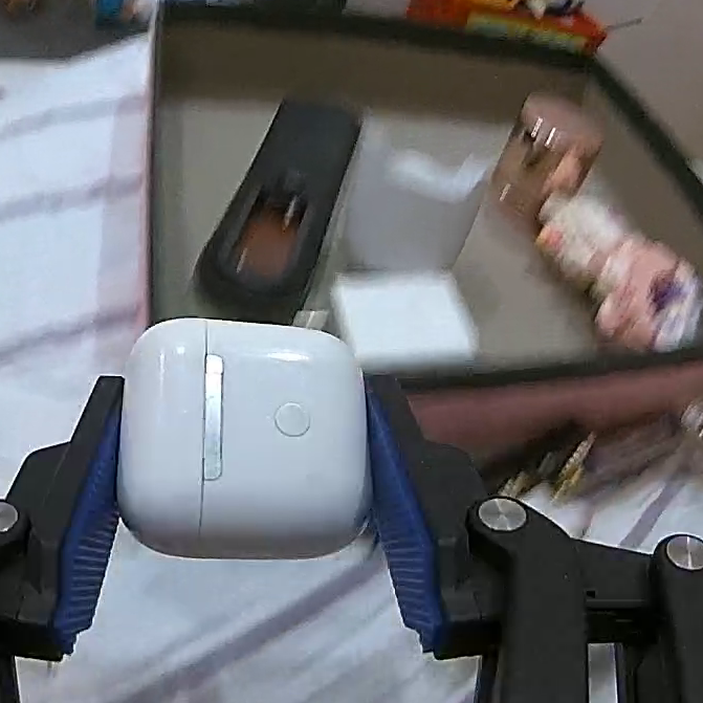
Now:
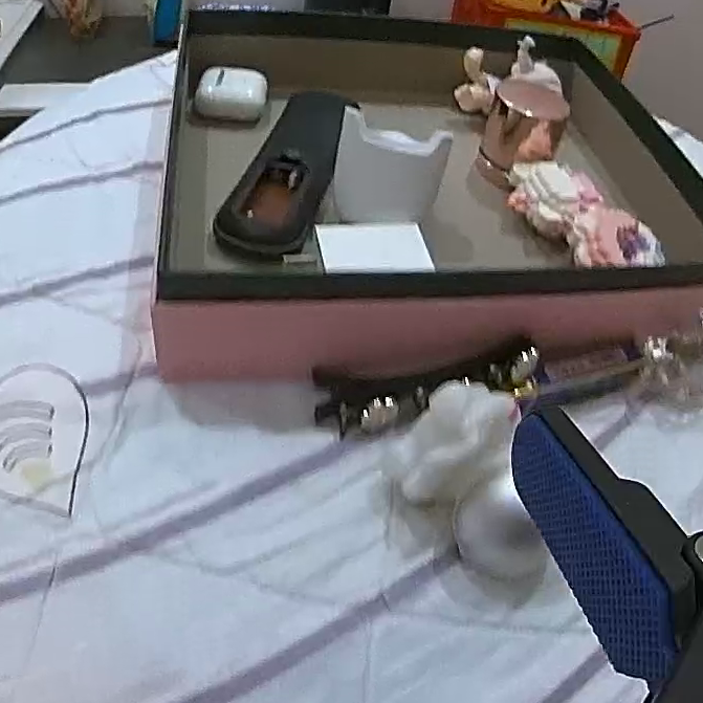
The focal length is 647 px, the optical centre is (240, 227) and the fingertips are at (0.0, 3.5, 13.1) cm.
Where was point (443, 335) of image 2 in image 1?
[490, 423]
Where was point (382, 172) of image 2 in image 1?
[407, 218]
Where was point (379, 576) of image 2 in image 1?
out of view
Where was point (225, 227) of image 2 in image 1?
[216, 275]
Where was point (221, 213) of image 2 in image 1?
[207, 254]
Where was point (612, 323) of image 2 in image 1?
[661, 397]
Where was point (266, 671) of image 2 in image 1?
out of view
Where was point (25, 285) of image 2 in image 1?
out of view
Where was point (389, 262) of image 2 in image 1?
[425, 334]
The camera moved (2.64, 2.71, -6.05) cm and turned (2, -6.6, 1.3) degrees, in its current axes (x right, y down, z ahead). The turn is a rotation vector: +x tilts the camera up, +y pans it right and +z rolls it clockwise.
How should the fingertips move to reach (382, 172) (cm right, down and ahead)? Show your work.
In image 1: (407, 218)
Lens distortion: small
Corrected for the turn = (407, 218) rotated by (-2, 6.6, -1.3) degrees = (489, 236)
Disparity in x = 489 - 382 = 107 px
Pixels from centre = 489 - 240 = 249 px
Depth = (focal length * move right - pixels from centre * move ahead) / disparity = (647 * 2.64 - 249 * (-6.05)) / 107 = (1708.08 - (-1506.45)) / 107 = 3214.53 / 107 = 30.0 cm
Right of the camera = (x - centre x) * depth / focal length = (382 - 240) * 30.0 / 647 = 6.6 cm
Down from the camera = (y - centre y) * depth / focal length = (172 - 227) * 30.0 / 647 = -2.6 cm
Offset = (right, down, depth) - fingertips = (6.6, -2.6, 30.0) - (0.0, 3.5, 13.1) = (6.6, -6.1, 16.9) cm
Between the fingers? no
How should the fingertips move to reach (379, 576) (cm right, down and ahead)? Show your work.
In image 1: out of view, so can't triangulate
Depth by eye ≈ 19.2 cm
Right of the camera ≈ 4.7 cm
Down from the camera ≈ 11.8 cm
Offset = (right, down, depth) - fingertips = (4.7, 11.8, 19.2) - (0.0, 3.5, 13.1) = (4.7, 8.3, 6.1) cm
Between the fingers? no
